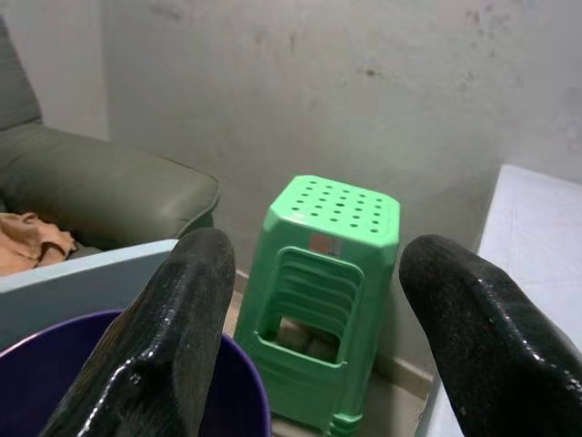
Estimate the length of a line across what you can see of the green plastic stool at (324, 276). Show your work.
Physical size ≈ 57.9 cm
Edges: (287, 417), (349, 185)
Size in the image = sqrt((349 - 287)^2 + (417 - 185)^2) = 240 px
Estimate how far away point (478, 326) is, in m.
0.067
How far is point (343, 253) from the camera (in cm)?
69.6
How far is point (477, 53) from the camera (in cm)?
78.2
